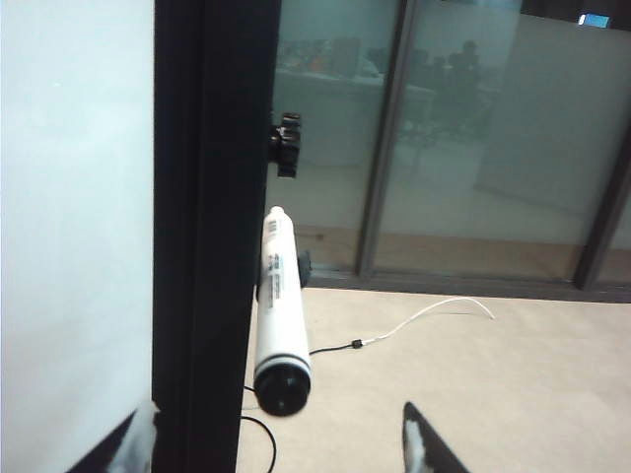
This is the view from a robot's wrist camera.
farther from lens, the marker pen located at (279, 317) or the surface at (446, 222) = The surface at (446, 222).
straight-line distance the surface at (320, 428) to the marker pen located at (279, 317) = 1.19 m.
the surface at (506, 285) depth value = 2.04 m.
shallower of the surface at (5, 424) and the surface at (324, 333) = The surface at (5, 424).
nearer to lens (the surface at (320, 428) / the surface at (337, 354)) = The surface at (320, 428).
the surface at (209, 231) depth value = 0.14 m.
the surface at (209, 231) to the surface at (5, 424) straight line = 0.12 m.
